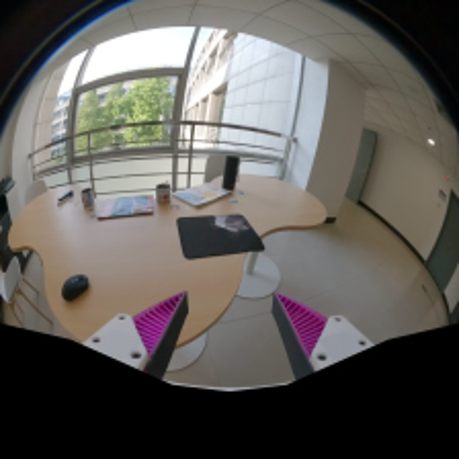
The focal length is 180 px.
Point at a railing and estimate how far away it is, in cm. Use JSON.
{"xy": [144, 134], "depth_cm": 168.9}
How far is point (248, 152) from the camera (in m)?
2.274
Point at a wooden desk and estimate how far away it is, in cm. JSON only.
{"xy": [123, 257], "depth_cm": 50.2}
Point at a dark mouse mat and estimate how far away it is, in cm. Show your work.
Position in the image: (218, 234)
Opposite edges: (180, 239), (252, 231)
Size in pixels = sqrt((252 - 180)**2 + (239 - 231)**2) = 72 px
Physical size ~ 28.4 cm
Distance = focal length * physical size / size in pixels = 180 * 28.4 / 72 = 71.0 cm
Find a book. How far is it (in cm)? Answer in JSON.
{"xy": [123, 205], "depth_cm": 75.3}
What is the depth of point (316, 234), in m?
2.286
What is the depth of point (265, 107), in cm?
264.8
